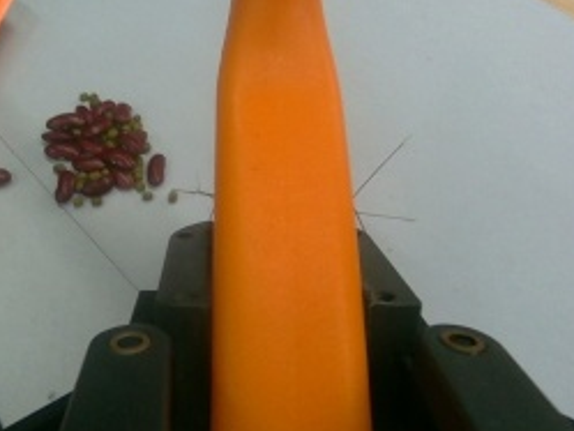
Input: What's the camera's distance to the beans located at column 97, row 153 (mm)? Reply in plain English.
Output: I'd say 212mm.
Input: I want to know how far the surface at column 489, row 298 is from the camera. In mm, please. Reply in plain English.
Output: Estimated at 216mm.
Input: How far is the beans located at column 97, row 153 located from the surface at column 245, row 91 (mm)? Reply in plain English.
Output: Estimated: 143mm.
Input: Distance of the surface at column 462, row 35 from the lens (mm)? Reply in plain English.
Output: 300mm.
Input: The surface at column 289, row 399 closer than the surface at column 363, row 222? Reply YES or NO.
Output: YES.
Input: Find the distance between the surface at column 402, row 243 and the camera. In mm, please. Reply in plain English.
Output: About 222mm from the camera.
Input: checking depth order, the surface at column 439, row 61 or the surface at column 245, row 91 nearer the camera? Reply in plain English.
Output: The surface at column 245, row 91 is nearer the lens.
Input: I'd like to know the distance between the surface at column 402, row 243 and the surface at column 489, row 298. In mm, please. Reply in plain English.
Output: They're about 41mm apart.
